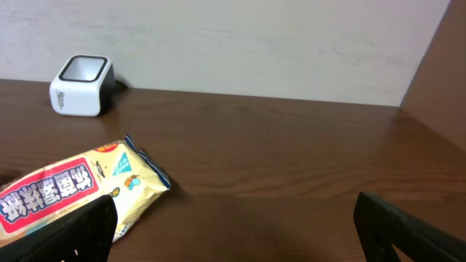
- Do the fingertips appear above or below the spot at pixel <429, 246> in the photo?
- In the photo, the fingertips are above the spot at pixel <429, 246>.
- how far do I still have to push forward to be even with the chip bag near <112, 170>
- Roughly 15.1cm ahead of the tips.
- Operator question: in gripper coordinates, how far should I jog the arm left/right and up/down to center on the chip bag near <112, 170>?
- Move the gripper 13.5cm to the left and 8.2cm down.
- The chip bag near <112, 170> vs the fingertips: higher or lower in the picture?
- The chip bag near <112, 170> is higher in the picture.
